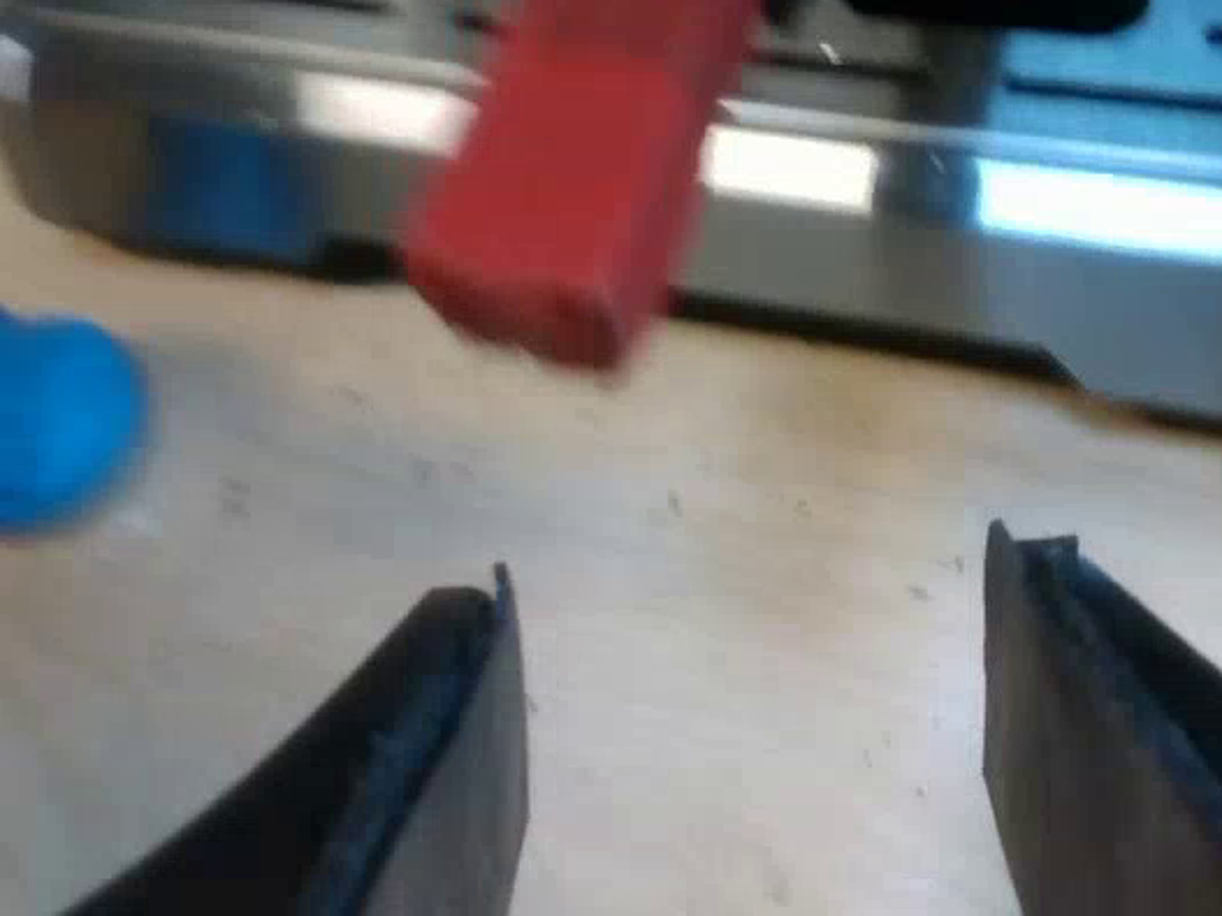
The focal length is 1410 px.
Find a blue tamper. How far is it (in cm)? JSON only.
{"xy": [33, 418], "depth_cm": 28.7}
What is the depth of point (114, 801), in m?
0.273
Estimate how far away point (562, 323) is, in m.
0.130
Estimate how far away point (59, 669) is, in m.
0.290
